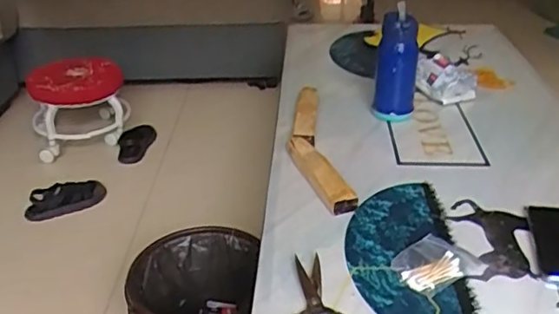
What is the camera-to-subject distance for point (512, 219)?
863 mm

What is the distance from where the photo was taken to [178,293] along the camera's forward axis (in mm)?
1081

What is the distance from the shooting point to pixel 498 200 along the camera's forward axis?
903 mm

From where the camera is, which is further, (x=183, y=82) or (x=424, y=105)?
(x=183, y=82)

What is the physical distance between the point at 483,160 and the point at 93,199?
1038 millimetres

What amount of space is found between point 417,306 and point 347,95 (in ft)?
2.06

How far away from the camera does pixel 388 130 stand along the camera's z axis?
112.6cm

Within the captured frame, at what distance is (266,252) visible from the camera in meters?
0.80

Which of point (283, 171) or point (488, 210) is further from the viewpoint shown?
point (283, 171)

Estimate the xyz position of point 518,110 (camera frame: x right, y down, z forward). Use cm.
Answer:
(48.7, -9.5, 117.5)

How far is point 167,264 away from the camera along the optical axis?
104.5 cm

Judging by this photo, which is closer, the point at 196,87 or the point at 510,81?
the point at 510,81

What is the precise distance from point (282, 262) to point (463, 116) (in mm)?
575

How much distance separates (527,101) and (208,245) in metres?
0.72

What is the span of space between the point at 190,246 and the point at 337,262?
1.164 ft

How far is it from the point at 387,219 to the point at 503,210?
18.1cm

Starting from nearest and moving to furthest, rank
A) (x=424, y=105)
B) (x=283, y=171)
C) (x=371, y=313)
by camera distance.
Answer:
(x=371, y=313)
(x=283, y=171)
(x=424, y=105)

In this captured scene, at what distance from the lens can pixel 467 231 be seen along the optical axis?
840 millimetres

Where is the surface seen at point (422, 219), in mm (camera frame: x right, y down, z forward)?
(213, 93, 861)

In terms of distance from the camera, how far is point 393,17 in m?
1.07

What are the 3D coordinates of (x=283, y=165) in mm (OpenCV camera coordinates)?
(7, 14, 1015)

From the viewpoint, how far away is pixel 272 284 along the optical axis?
2.416ft

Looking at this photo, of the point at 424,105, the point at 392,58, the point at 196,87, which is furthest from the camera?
the point at 196,87
